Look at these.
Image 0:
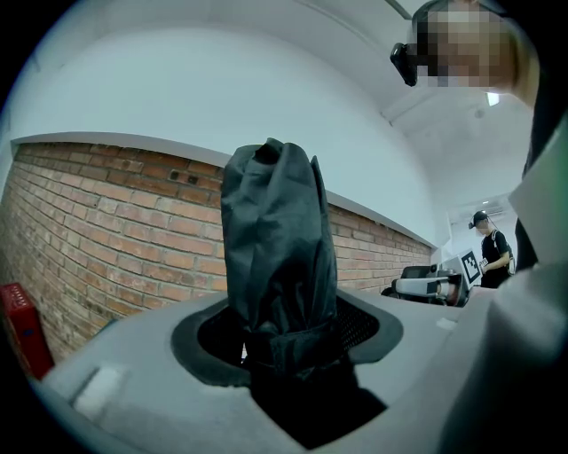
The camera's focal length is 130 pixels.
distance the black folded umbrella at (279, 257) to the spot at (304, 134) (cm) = 59.4
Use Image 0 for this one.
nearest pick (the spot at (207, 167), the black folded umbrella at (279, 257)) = black folded umbrella at (279, 257)
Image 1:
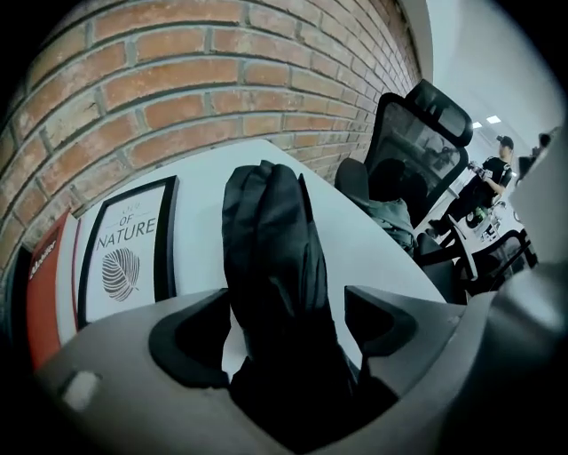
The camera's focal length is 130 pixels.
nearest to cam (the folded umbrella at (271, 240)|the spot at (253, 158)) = folded umbrella at (271, 240)
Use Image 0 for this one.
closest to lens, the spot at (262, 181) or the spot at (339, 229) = spot at (262, 181)
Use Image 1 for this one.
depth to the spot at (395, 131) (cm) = 39.6
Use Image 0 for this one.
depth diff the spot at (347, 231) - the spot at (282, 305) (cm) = 63.9
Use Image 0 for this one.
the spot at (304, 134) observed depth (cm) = 49.9
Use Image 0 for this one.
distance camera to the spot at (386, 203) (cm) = 70.6
